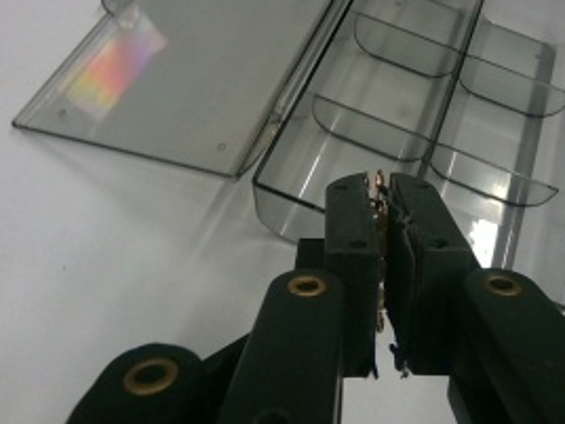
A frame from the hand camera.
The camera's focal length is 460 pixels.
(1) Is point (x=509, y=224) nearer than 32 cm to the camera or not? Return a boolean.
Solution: true
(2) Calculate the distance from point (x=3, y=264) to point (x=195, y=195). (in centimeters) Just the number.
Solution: 8.2
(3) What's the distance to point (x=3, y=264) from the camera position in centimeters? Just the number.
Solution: 20.3
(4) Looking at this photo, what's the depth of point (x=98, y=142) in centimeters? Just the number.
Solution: 22.7
